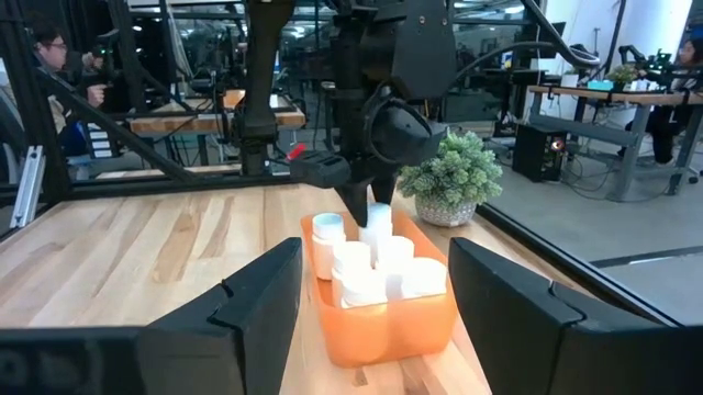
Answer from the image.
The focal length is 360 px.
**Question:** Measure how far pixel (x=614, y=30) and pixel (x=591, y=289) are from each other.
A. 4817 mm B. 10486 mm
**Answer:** A.

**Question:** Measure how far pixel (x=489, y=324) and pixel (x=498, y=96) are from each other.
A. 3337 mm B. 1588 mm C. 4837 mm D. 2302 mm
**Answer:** C.

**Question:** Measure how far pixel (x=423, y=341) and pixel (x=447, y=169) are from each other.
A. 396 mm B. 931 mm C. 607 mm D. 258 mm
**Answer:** D.

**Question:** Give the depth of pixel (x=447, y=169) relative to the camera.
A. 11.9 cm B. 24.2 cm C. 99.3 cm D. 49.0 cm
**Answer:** D.

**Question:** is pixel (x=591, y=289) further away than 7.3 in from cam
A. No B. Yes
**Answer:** B.

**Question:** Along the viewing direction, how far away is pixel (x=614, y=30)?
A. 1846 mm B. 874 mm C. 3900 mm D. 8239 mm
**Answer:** C.

